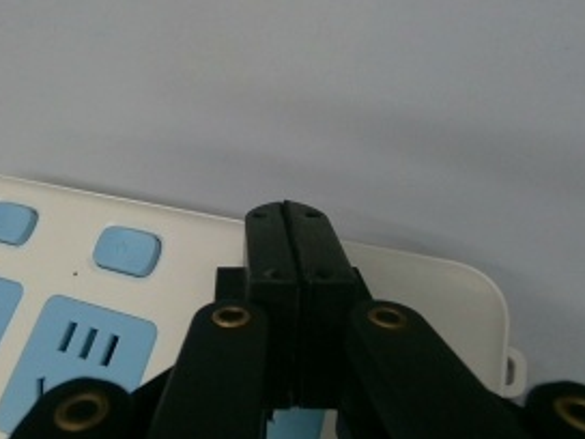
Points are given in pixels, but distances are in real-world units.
(1) How far from the point at (231, 117) is the point at (218, 67)?
Solution: It's about 1.0 in.
(2) I need to know which of the point at (334, 326) and the point at (123, 125) is farther from the camera.
Solution: The point at (123, 125) is deeper.
(3) The point at (411, 332) — depth?
Solution: About 2.7 in from the camera.
(4) What is the true 3D distance from the point at (411, 332) to the point at (123, 125)?
Solution: Around 5.8 in.
(5) Give the depth of the point at (407, 319) relative to the camera.
Solution: 2.9 in, roughly.
(6) Using depth, how far is the point at (334, 326) from the point at (407, 319)?
Solution: That's roughly 0.4 in.
